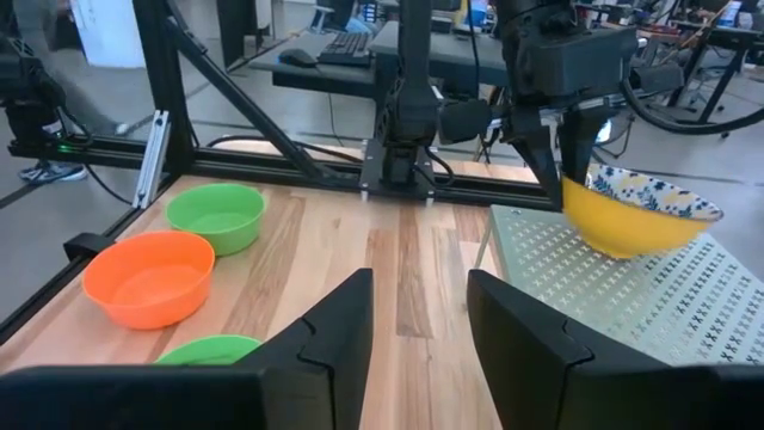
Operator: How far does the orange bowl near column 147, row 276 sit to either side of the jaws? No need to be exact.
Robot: left: 28 cm
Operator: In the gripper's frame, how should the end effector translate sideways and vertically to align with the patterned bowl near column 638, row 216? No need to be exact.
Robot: right: 18 cm, then down: 4 cm
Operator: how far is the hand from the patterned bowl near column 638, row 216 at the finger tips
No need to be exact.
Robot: ~26 cm
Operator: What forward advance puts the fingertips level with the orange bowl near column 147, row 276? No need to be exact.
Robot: ~29 cm
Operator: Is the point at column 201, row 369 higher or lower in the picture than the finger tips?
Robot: lower
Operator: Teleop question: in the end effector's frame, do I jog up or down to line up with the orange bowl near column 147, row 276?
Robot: down
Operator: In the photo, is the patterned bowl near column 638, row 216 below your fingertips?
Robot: no
